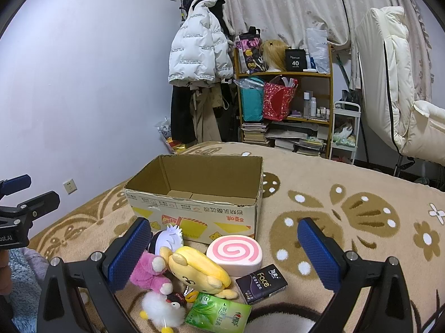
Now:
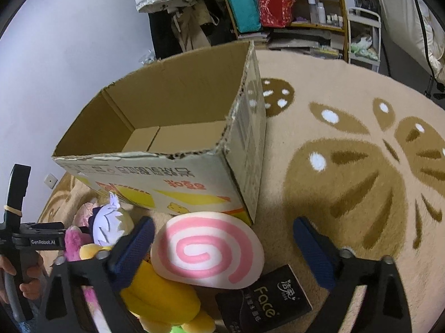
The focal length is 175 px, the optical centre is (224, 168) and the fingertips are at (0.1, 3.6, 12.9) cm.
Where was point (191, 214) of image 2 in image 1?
[229, 235]
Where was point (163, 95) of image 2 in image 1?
[204, 174]
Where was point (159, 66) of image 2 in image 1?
[208, 158]
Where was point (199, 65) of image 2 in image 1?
[232, 164]
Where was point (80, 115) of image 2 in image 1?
[144, 168]
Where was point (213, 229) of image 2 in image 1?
[241, 241]
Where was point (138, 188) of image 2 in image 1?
[199, 220]
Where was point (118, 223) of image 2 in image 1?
[181, 239]
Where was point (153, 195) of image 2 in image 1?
[208, 224]
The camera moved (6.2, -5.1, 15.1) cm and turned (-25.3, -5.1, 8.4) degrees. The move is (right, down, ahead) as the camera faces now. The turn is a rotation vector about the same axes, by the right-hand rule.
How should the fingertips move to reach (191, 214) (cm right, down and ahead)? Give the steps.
In image 1: (229, 235)
Lens distortion: too large to triangulate
Depth ≈ 11.9 cm
Right of the camera ≈ -2.3 cm
Down from the camera ≈ 3.3 cm
Offset = (right, down, depth) - fingertips = (-2.3, 3.3, 11.9) - (0.1, 3.6, 12.9) = (-2.4, -0.3, -1.0) cm
Would closing now pinch that exact spot? maybe
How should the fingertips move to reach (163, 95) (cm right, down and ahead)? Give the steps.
In image 1: (204, 174)
Lens distortion: too large to triangulate
Depth ≈ 21.4 cm
Right of the camera ≈ -8.3 cm
Down from the camera ≈ -10.0 cm
Offset = (right, down, depth) - fingertips = (-8.3, -10.0, 21.4) - (0.1, 3.6, 12.9) = (-8.4, -13.6, 8.5) cm
Would closing now pinch that exact spot? no
